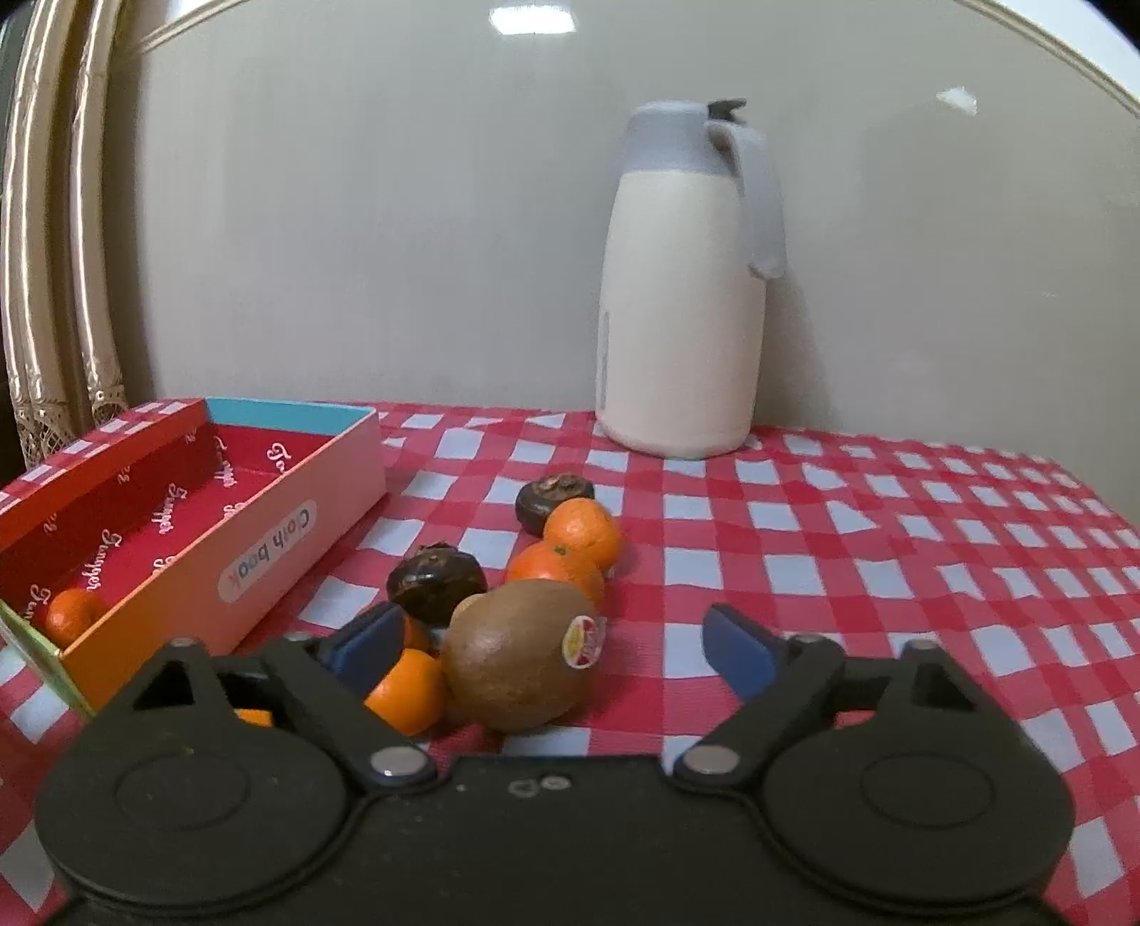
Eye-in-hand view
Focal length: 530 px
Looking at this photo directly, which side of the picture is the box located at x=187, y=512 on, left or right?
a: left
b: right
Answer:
a
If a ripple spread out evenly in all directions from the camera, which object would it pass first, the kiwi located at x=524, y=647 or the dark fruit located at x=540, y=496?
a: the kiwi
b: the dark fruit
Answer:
a
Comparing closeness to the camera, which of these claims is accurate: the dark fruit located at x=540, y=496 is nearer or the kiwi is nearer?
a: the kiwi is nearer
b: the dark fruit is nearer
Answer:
a
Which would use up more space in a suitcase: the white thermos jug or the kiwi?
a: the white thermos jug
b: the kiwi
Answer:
a
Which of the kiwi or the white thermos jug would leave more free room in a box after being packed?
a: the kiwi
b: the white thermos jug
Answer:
a
